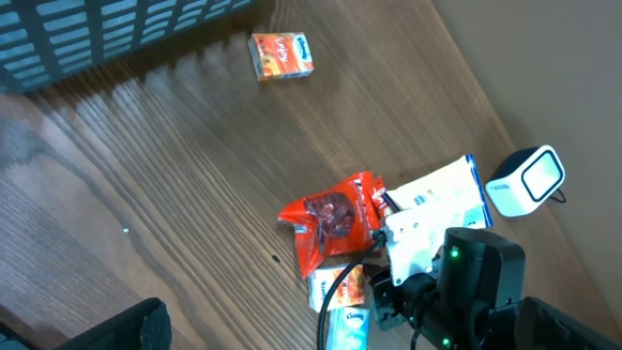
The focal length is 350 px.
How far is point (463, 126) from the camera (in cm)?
64.2
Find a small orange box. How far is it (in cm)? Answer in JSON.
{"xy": [279, 49], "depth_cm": 43.6}
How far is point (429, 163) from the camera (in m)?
0.589
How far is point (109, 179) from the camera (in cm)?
35.3
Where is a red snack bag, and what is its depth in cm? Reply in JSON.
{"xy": [332, 217], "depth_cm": 42.9}
